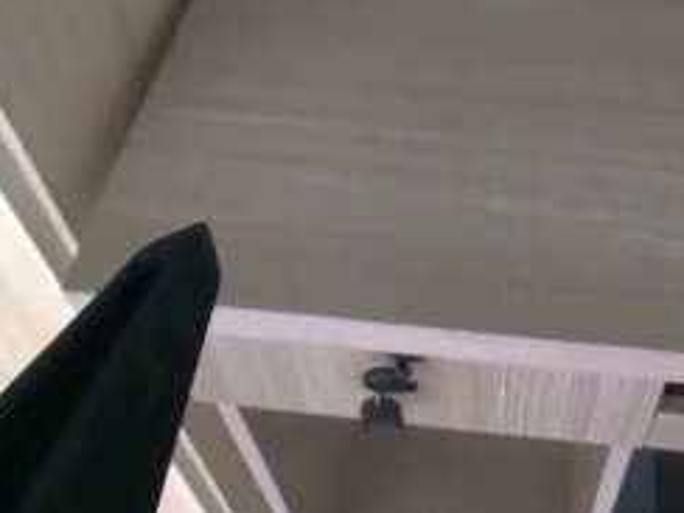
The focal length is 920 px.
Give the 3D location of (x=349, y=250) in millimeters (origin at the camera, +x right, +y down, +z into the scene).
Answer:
(5, -2, 485)

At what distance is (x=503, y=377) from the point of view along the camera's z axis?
50.2cm

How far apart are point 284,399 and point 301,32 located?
225 millimetres

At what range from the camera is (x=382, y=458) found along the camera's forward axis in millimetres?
1044

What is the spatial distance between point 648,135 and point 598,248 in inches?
3.49

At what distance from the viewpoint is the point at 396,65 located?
1.854 feet

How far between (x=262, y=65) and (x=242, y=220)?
0.388 ft

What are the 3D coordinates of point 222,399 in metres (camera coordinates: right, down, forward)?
(-0.072, 0.090, 0.594)

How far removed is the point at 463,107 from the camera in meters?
0.539

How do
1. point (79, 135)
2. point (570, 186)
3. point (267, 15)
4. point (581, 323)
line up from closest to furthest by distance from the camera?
1. point (581, 323)
2. point (570, 186)
3. point (79, 135)
4. point (267, 15)

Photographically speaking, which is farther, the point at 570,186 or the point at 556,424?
the point at 556,424

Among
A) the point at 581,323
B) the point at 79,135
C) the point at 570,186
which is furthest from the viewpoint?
the point at 79,135

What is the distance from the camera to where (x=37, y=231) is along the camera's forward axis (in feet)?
1.740

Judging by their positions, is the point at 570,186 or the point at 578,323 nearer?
the point at 578,323

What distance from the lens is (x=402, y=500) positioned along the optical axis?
3.322 ft

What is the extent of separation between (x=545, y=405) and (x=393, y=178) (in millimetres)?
156

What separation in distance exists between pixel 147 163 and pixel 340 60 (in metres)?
0.131

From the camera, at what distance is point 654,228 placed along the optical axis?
0.475 m

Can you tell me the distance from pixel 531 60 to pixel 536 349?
0.660 feet

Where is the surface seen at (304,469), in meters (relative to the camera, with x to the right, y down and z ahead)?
(-0.032, 0.196, 0.857)

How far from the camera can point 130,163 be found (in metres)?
0.535

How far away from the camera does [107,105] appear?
562 millimetres

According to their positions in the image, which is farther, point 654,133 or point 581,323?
point 654,133
